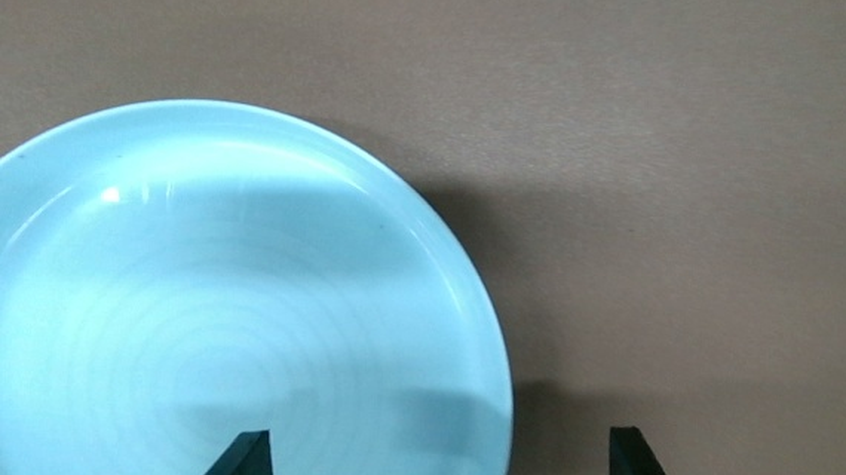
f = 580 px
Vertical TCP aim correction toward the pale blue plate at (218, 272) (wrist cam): up
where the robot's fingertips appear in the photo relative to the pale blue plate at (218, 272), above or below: below
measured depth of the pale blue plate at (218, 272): 18.3 cm
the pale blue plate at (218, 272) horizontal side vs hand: left
